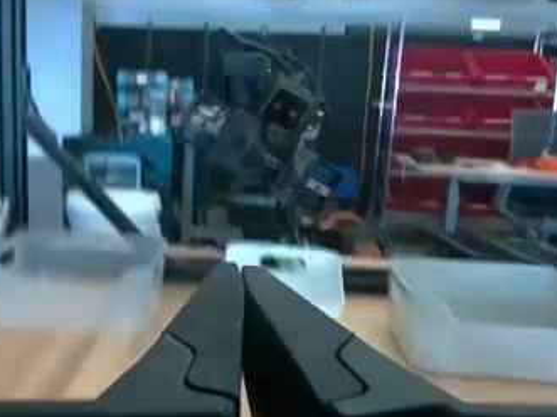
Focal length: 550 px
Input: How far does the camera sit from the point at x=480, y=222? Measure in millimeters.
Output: 3810 millimeters
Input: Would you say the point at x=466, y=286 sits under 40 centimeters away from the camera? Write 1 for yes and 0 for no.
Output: 0
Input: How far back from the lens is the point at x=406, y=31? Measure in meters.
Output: 4.317 meters
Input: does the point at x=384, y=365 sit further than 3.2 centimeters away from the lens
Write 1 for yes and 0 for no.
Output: 1
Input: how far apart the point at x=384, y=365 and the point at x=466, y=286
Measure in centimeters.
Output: 65.4 centimeters
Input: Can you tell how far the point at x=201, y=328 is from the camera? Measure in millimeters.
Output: 76 millimeters
